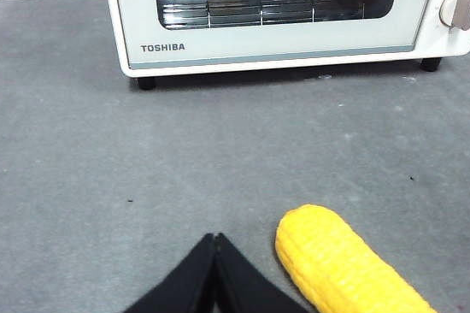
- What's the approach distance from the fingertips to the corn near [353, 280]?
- 2.0 in.
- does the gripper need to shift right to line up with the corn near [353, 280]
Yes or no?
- Yes.
